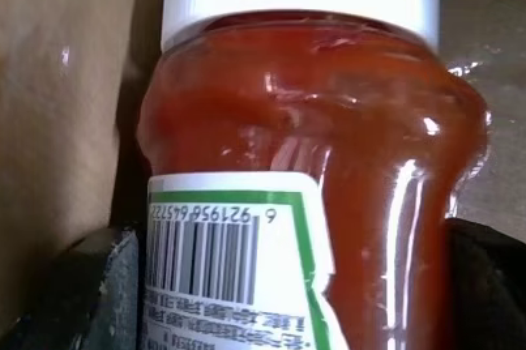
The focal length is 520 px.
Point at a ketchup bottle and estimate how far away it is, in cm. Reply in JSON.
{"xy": [302, 201], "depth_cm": 7.2}
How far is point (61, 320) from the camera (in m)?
0.07
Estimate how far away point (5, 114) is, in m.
0.08
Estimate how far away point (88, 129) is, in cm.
9.1
